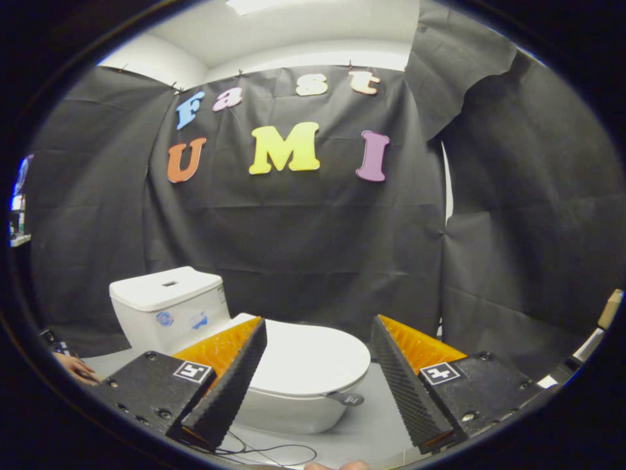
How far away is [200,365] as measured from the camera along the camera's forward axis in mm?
69

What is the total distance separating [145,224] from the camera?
1124 mm

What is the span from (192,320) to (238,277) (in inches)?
28.00

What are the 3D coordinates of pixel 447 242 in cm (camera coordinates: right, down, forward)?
(57.9, 3.5, 77.2)

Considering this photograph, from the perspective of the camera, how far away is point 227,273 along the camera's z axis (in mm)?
1187

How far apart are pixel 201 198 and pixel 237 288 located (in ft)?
2.208

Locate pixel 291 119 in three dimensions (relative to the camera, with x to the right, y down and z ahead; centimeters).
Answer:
(-13.2, -75.9, 103.3)

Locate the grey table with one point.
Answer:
[370,424]

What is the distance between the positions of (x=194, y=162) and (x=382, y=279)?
4.586 ft

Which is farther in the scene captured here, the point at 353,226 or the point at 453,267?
the point at 353,226

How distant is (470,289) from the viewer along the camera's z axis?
1.892 ft

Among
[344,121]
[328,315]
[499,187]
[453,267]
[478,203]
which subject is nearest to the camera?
[499,187]

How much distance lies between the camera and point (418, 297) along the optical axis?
89.0 centimetres

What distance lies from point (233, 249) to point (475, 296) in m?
1.220

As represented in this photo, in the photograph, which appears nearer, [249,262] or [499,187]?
[499,187]

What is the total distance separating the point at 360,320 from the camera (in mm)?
1082

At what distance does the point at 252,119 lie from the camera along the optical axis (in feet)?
3.500

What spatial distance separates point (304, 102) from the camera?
3.343 ft
